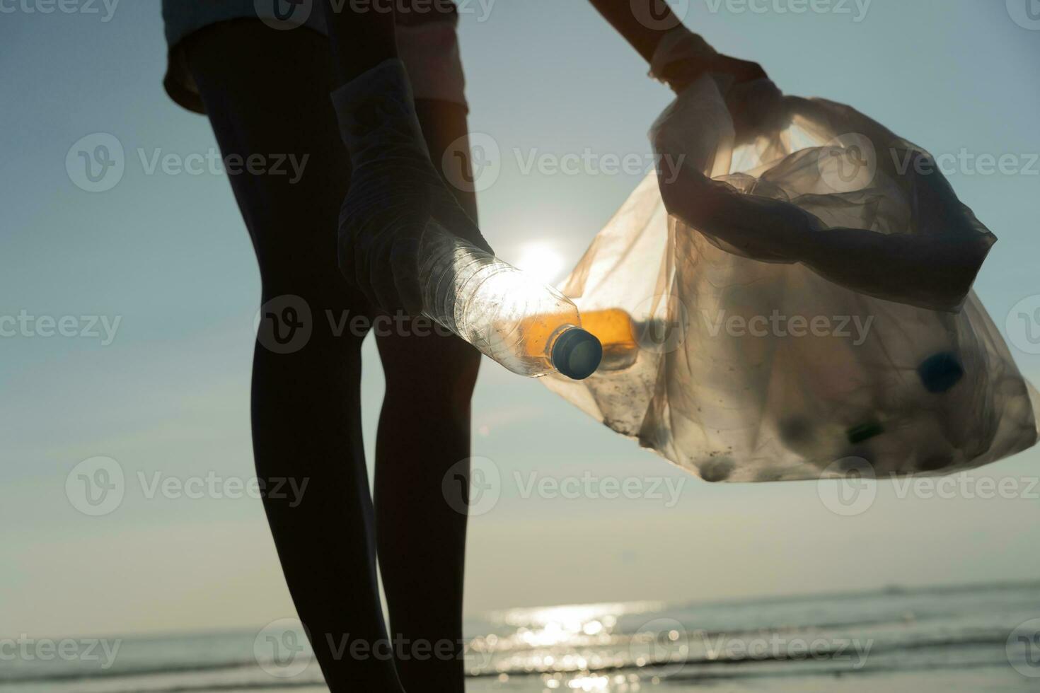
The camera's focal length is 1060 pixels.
### How wide do my fingers need to spread to hold the clear plastic bottle @ (502, 309)? Report lengths in centimetres. Number only.
6.4

